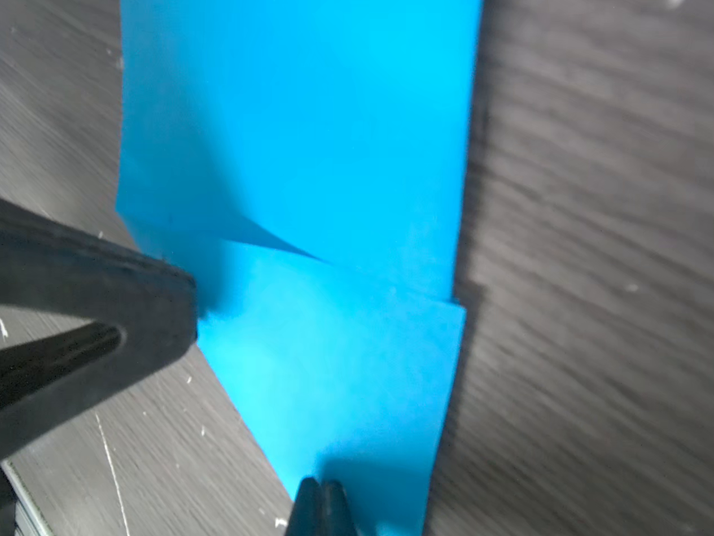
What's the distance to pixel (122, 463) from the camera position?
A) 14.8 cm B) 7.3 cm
A
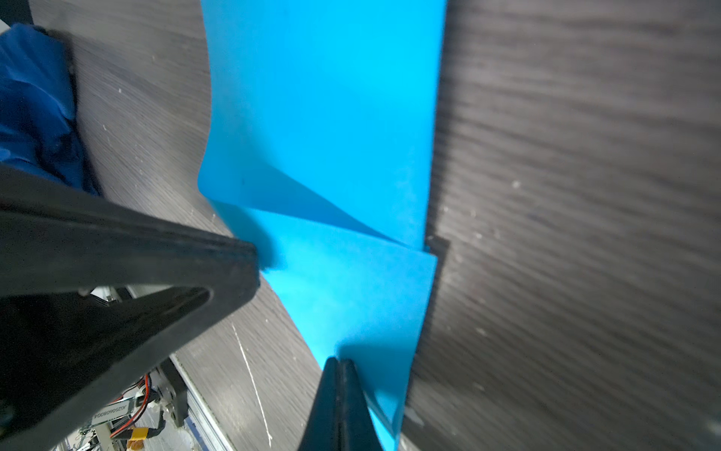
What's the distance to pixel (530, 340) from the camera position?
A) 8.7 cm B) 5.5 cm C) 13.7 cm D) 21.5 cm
B
